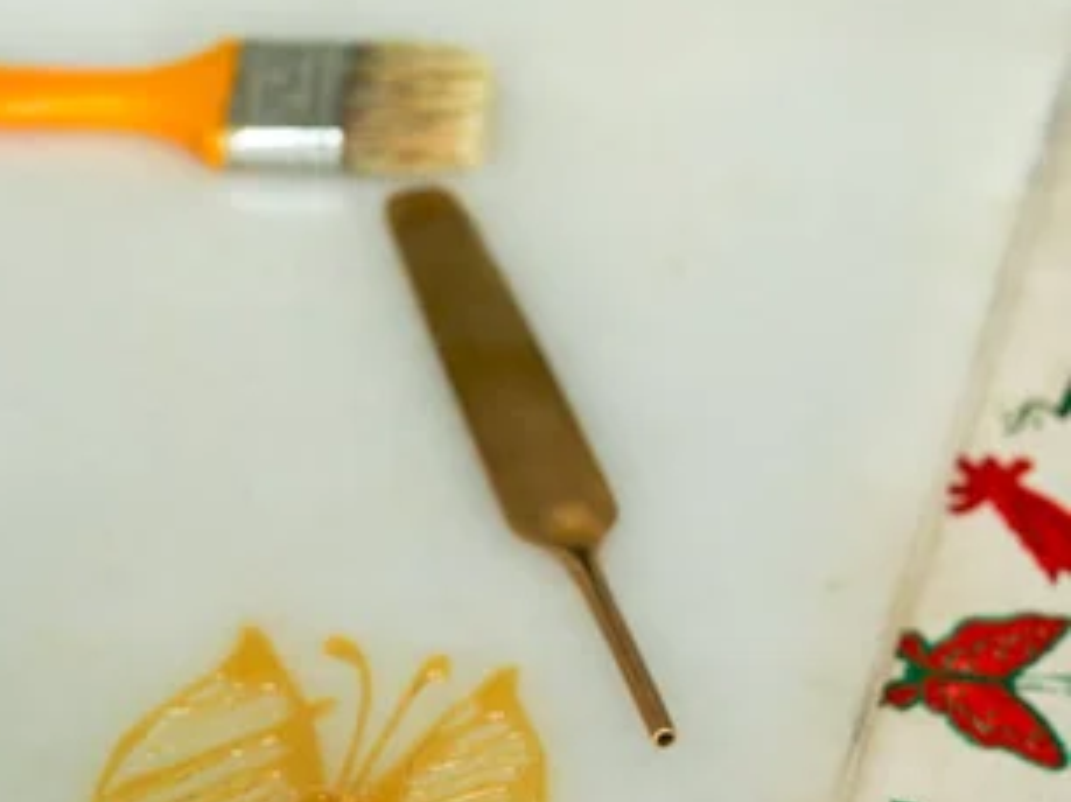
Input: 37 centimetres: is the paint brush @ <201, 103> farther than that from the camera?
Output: Yes
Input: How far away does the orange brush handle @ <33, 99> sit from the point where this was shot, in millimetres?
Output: 889 millimetres
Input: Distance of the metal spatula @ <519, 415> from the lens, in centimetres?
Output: 80.3 centimetres
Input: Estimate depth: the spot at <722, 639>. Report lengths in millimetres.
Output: 777 millimetres
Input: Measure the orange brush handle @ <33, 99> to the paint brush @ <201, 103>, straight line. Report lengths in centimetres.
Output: 4.8 centimetres
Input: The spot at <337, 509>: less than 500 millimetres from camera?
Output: No
